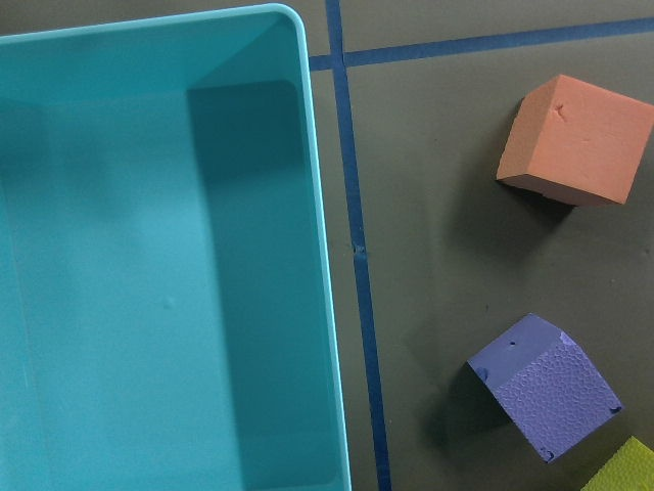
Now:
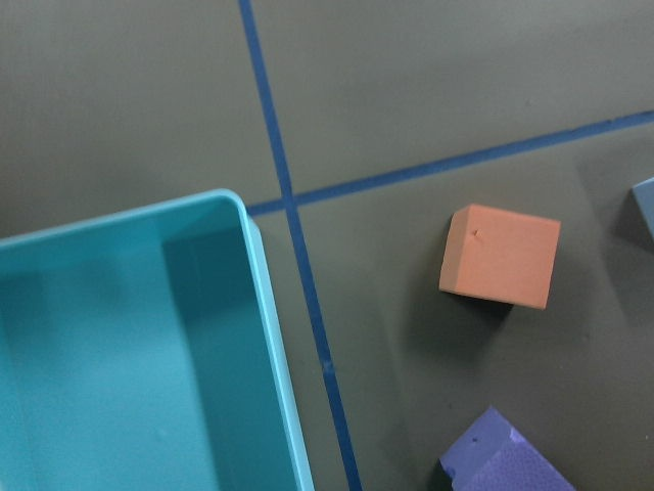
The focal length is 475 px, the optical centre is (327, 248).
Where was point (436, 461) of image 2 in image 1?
[464, 363]
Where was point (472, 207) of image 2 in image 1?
[561, 77]
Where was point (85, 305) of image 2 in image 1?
[94, 151]
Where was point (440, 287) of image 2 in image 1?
[500, 176]
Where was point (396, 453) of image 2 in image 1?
[422, 351]
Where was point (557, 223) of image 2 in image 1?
[652, 109]
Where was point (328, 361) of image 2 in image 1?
[361, 246]
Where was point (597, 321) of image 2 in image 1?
out of view
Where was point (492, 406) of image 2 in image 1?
[532, 313]
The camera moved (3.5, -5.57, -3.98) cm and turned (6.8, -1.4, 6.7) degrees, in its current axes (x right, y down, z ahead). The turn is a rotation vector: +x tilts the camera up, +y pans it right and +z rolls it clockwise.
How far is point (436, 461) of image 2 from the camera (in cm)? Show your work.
Same point in image 1: (464, 363)
Lens distortion: small
Without the rotation = (464, 363) rotated by (-6.8, 1.4, -6.7) degrees = (498, 407)
Parallax in x = 498 − 436 = 62 px
Pixels from centre = 498 − 327 = 171 px
Depth = (focal length × move right − pixels from centre × move ahead) ÷ parallax = (475 × 3.5 − 171 × (-3.98)) ÷ 62 = (1662.5 − (-680.58)) ÷ 62 = 2343.08 ÷ 62 = 37.8 cm
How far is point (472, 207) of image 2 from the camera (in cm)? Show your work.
Same point in image 1: (561, 77)
Lens distortion: small
Without the rotation = (561, 77) rotated by (-6.8, 1.4, -6.7) degrees = (549, 111)
Parallax in y = 111 − 207 = -96 px
Pixels from centre = 111 − 248 = -137 px
Depth = (focal length × move down − pixels from centre × move ahead) ÷ parallax = (475 × (-5.57) − (-137) × (-3.98)) ÷ (-96) = (-2645.75 − 545.26) ÷ (-96) = -3191.01 ÷ (-96) = 33.2 cm
